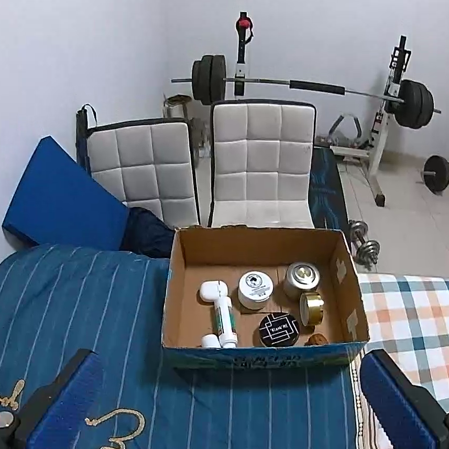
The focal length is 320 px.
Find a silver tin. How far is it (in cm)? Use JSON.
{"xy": [300, 277], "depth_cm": 59.6}
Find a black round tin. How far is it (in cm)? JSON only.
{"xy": [276, 329], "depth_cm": 55.5}
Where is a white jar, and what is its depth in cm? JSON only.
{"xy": [255, 288], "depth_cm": 60.3}
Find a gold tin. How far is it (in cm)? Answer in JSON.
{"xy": [311, 309], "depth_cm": 54.5}
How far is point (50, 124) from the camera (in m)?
0.77
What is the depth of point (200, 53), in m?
1.75
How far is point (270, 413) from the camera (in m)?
0.48
